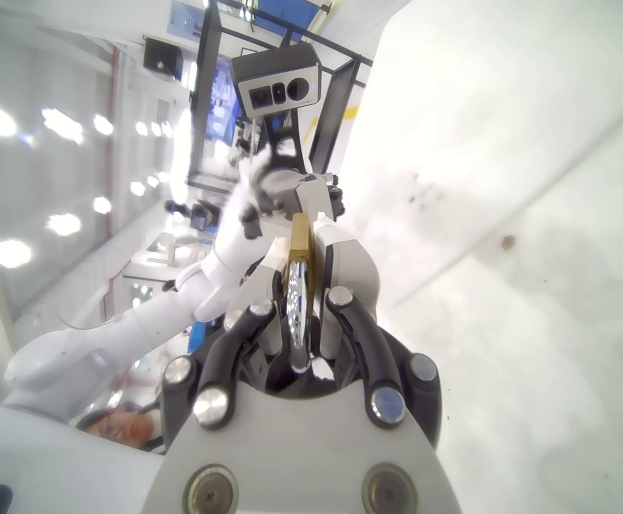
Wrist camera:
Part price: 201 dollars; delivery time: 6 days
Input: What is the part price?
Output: The part price is 201 dollars.
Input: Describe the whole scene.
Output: A robot gripper with grey and black jaws holds a brass padlock with a shiny silver shackle. A white robot arm and a camera unit on a black frame are behind it, with bright ceiling lights to the left. A pale, slightly stained surface fills the right side.
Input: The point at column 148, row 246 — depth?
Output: I'd say 477.4 centimeters.
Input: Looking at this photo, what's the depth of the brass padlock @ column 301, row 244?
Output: The depth is 10.7 centimeters.
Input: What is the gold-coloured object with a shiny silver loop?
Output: It is a padlock.
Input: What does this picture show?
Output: It shows a robot gripper holding a padlock in front of a white robot arm, in a brightly lit indoor space.
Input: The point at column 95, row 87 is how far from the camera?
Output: Close to 335.6 centimeters.
